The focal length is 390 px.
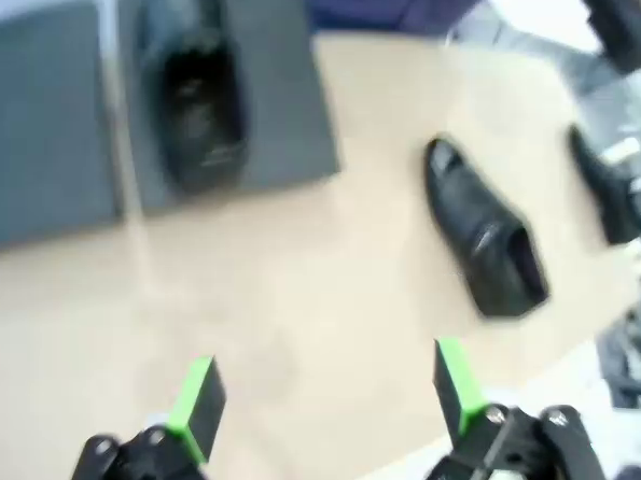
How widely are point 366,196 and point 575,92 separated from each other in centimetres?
262.8

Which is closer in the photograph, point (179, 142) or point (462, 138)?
point (179, 142)

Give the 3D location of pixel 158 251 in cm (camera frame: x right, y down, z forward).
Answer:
(-16.8, 1.1, 38.3)

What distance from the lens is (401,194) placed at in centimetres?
49.5

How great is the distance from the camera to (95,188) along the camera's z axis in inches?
12.20

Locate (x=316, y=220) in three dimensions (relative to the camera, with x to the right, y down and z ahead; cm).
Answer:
(-0.5, -2.3, 44.8)

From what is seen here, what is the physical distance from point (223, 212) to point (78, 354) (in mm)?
219

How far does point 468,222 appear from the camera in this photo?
45.9cm

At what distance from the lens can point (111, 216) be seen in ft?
1.034

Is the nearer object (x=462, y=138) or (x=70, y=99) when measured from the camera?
(x=70, y=99)

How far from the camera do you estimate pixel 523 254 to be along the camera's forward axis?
1.458ft

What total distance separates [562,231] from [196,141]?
603 mm

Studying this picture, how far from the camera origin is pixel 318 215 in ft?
1.477

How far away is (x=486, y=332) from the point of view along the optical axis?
48.6 cm

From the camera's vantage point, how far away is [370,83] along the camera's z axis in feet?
1.737

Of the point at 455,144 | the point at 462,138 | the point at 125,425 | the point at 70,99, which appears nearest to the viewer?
the point at 70,99

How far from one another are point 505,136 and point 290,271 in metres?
0.442
